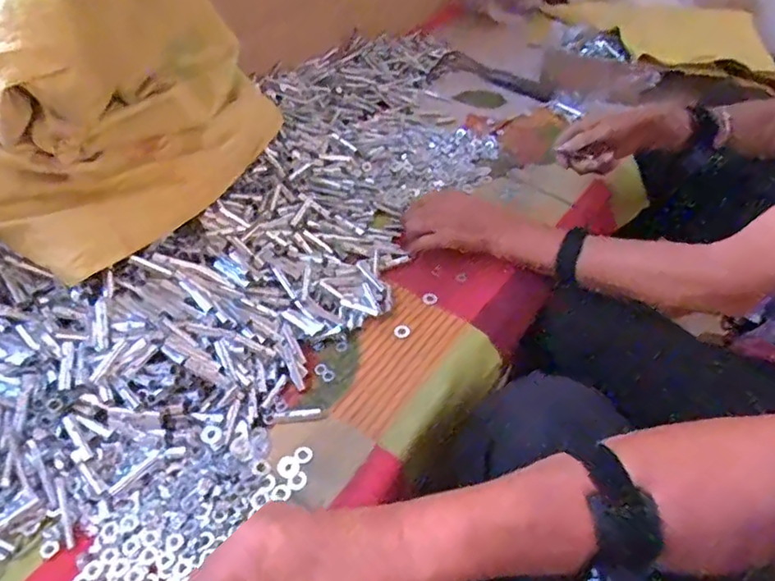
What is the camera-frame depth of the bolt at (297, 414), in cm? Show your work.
Edge pixels: (272, 417), (323, 412)
True size parallel to the image plane ≈ 4.7 cm
Size in pixels = √((323 − 272)² + (417 − 412)²) = 51 px
Focal length ≈ 570 px
Depth = focal length × true size ÷ size in pixels = 570 × 4.7 ÷ 51 = 52.5 cm
